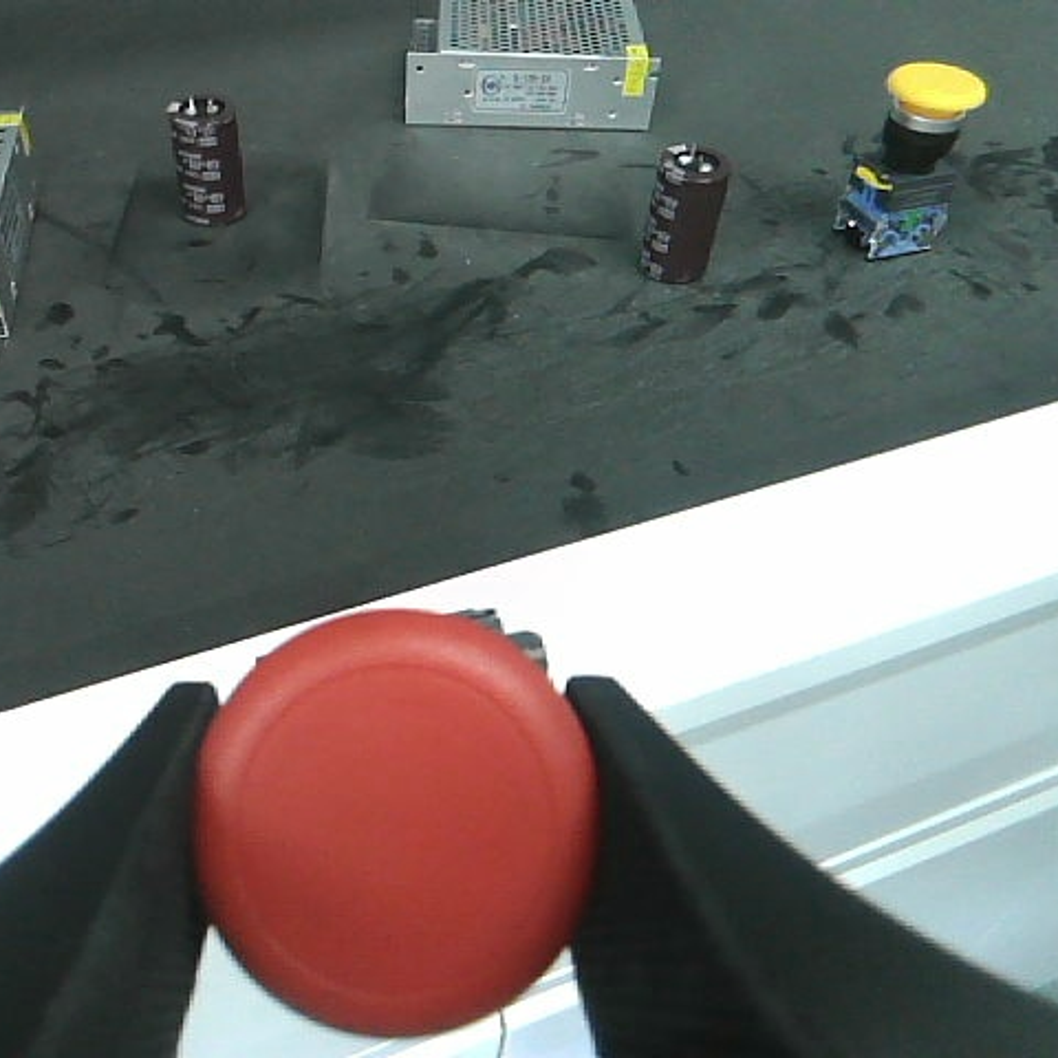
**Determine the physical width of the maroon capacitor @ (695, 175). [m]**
0.028

